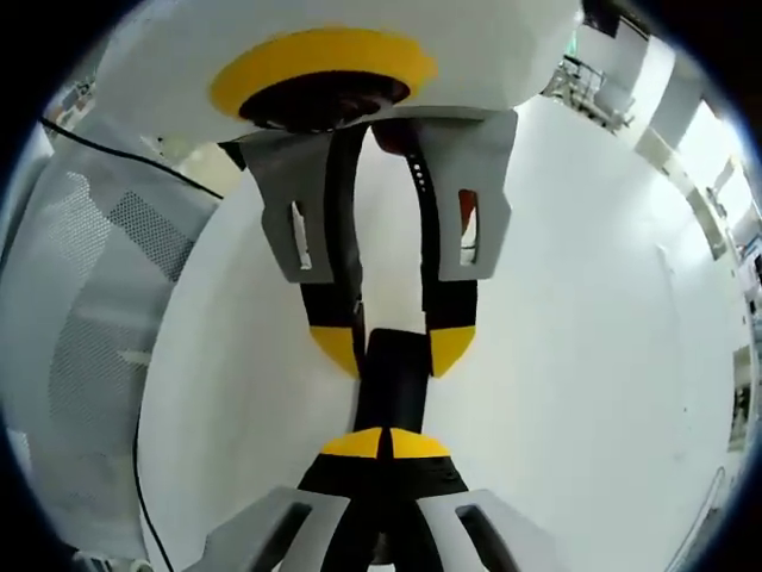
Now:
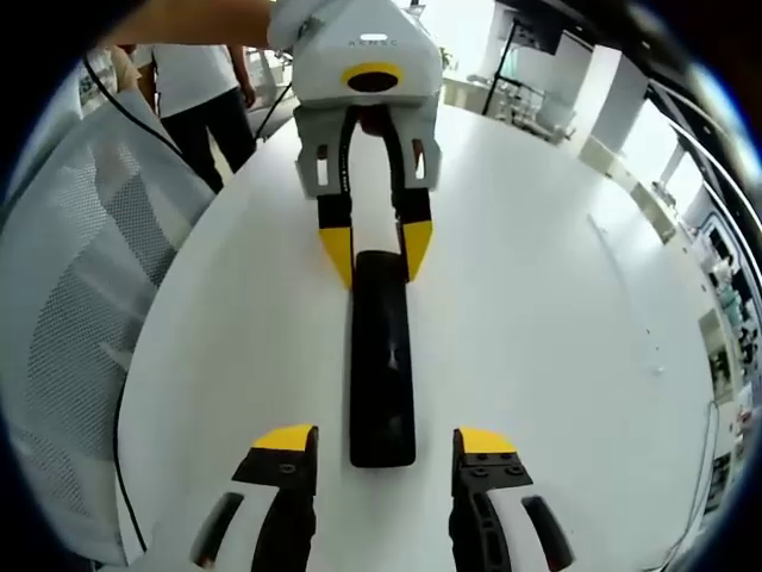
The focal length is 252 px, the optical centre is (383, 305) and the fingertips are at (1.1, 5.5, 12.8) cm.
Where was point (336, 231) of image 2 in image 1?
[331, 331]
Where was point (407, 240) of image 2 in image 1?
[435, 345]
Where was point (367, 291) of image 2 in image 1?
[377, 397]
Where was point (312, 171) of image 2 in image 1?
[286, 244]
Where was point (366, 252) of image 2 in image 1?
[382, 330]
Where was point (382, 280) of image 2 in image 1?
[400, 381]
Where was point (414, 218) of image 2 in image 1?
[449, 323]
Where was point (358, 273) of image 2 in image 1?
[369, 366]
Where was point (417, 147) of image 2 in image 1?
[467, 201]
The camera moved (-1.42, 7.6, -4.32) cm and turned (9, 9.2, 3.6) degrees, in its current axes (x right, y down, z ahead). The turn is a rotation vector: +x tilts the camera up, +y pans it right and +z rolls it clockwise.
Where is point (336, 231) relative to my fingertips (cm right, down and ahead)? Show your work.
In image 1: (331, 331)
Lens distortion: small
Without the rotation = (331, 331) rotated by (-9, -9.2, -3.6) degrees = (288, 379)
Parallax in y = 379 − 231 = 148 px
Pixels from centre = 379 − 305 = 74 px
Depth = (focal length × move down − pixels from centre × move ahead) ÷ parallax = (252 × 7.6 − 74 × (-4.32)) ÷ 148 = (1915.2 − (-319.68)) ÷ 148 = 2234.88 ÷ 148 = 15.1 cm
Right of the camera ≈ -3.0 cm
Down from the camera ≈ -4.6 cm
Offset = (right, down, depth) − fingertips = (-3.0, -4.6, 15.1) − (1.1, 5.5, 12.8) = (-4.1, -10.1, 2.3) cm
Between the fingers? no
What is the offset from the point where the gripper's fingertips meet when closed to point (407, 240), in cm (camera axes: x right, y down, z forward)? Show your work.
In image 1: (435, 345)
Lens distortion: small
Without the rotation = (435, 345) rotated by (-9, -9.2, -3.6) degrees = (399, 384)
Parallax in y = 384 − 240 = 144 px
Pixels from centre = 384 − 305 = 79 px
Depth = (focal length × move down − pixels from centre × move ahead) ÷ parallax = (252 × 7.6 − 79 × (-4.32)) ÷ 144 = (1915.2 − (-341.28)) ÷ 144 = 2256.48 ÷ 144 = 15.7 cm
Right of the camera ≈ 1.5 cm
Down from the camera ≈ -4.2 cm
Offset = (right, down, depth) − fingertips = (1.5, -4.2, 15.7) − (1.1, 5.5, 12.8) = (0.4, -9.7, 2.9) cm
Between the fingers? no
